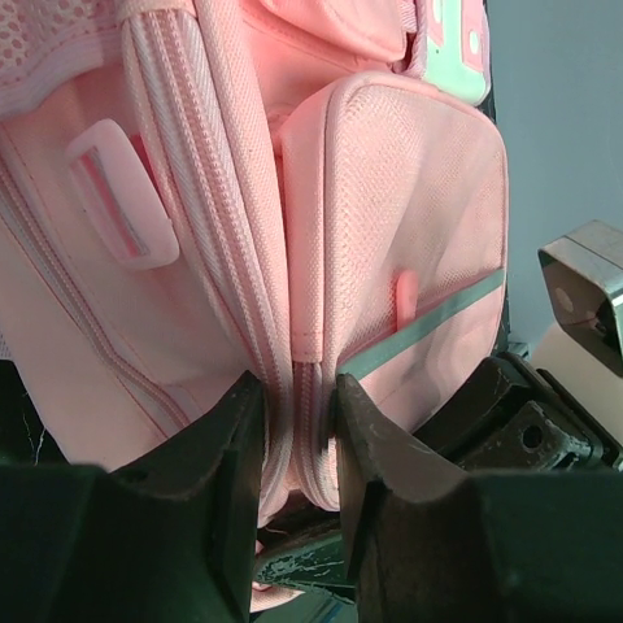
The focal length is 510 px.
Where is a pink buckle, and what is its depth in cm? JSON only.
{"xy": [126, 213], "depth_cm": 12.1}
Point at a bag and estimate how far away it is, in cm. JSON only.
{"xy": [201, 191], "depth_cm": 11.0}
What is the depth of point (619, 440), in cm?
16.5
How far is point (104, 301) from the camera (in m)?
0.149
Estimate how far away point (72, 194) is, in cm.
13.2
